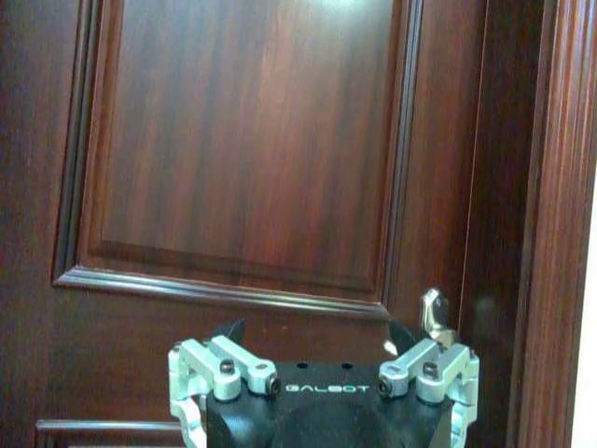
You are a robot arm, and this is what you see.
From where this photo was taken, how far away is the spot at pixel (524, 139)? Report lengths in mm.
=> 403
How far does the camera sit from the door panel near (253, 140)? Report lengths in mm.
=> 410
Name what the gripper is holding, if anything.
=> The gripper isn't holding anything.
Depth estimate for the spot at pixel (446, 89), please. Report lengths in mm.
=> 474
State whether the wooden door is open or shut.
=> The wooden door appears to be shut.
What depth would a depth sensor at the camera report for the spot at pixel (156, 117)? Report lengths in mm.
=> 383
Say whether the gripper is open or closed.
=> The gripper is open, with its two fingers spread apart.
